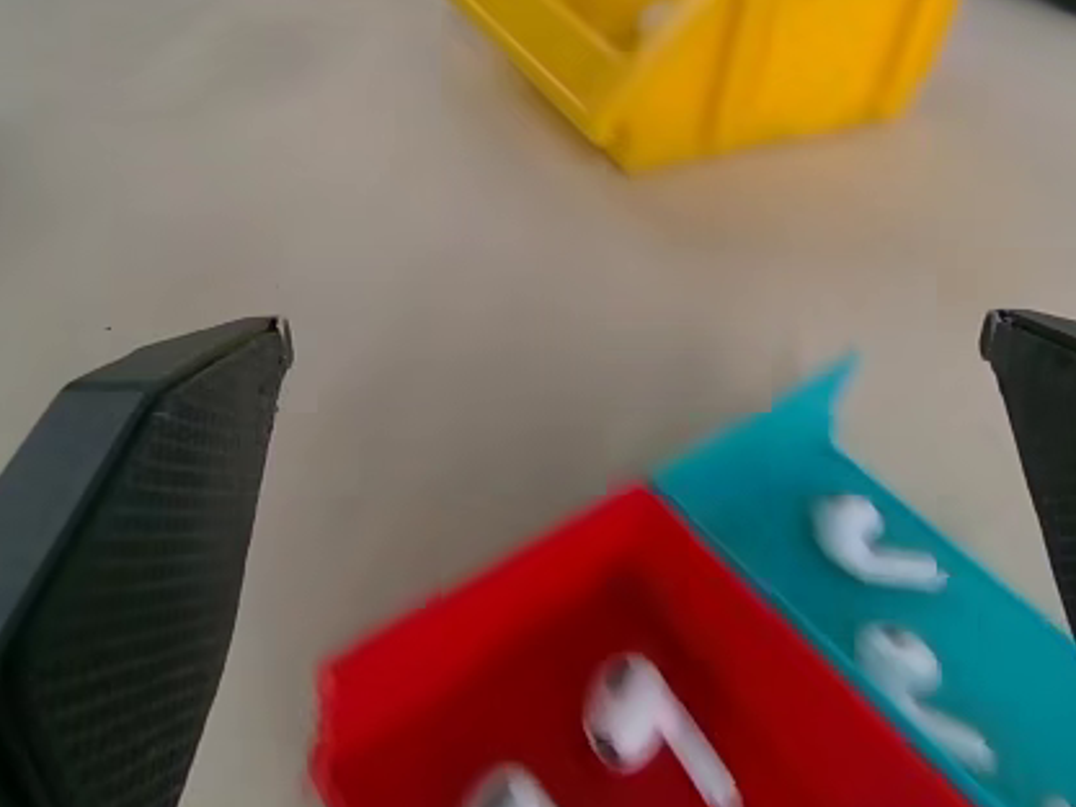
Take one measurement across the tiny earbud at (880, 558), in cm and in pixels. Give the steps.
Physical size ~ 2.8 cm
Edges: (818, 501), (916, 590)
Size in the image = sqrt((916 - 818)**2 + (590 - 501)**2) = 132 px
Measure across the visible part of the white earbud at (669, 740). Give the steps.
Physical size ~ 1.6 cm
Edges: (626, 772), (695, 722)
Size in the image = sqrt((695 - 626)**2 + (772 - 722)**2) = 85 px
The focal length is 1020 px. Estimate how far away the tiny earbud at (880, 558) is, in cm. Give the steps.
Distance from the camera = focal length * physical size / size in the image = 1020 * 2.8 / 132 = 21.6 cm
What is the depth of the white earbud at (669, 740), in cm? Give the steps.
Distance from the camera = focal length * physical size / size in the image = 1020 * 1.6 / 85 = 19.2 cm
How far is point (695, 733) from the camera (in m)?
0.188
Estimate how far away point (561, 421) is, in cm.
26.3
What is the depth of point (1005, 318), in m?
0.103
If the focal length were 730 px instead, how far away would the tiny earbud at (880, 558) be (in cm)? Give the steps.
Distance from the camera = focal length * physical size / size in the image = 730 * 2.8 / 132 = 15.5 cm
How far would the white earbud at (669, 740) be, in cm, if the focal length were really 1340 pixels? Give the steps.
Distance from the camera = focal length * physical size / size in the image = 1340 * 1.6 / 85 = 25.2 cm
